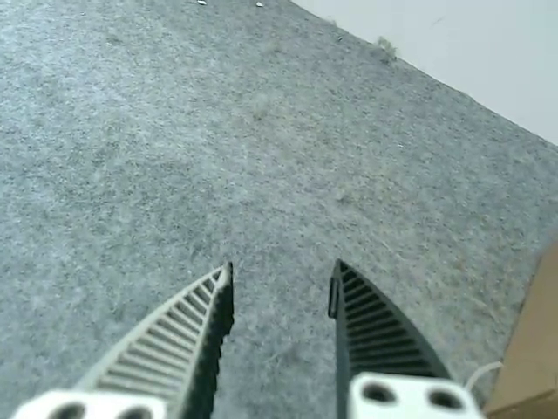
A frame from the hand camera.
| the spot at (20, 28) depth estimate | 290 millimetres |
| the spot at (241, 195) distance to camera | 242 millimetres |
| the spot at (288, 110) camera depth | 299 millimetres |
| which farther the spot at (78, 85) or the spot at (23, 385) | The spot at (78, 85) |
| viewer distance to the spot at (355, 85) | 335 millimetres |
| the spot at (90, 110) z distance from camera | 257 millimetres |
